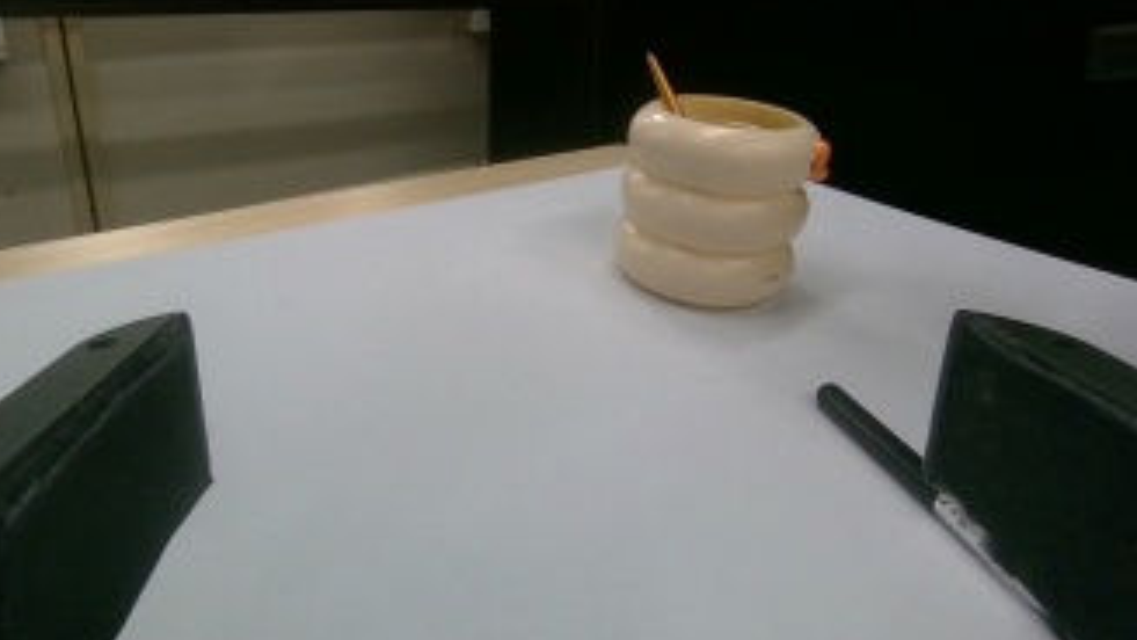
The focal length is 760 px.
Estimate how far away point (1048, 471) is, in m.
0.076
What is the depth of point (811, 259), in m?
0.490
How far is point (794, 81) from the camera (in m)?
1.220
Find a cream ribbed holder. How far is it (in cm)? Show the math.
Position in the image: (714, 196)
Edge pixels: (622, 190), (805, 212)
Apparent size = √((805 − 622)² + (212 − 190)²) = 184 px
Actual size ≈ 9.6 cm
Distance = focal length × actual size ÷ apparent size = 760 × 9.6 ÷ 184 = 39.7 cm
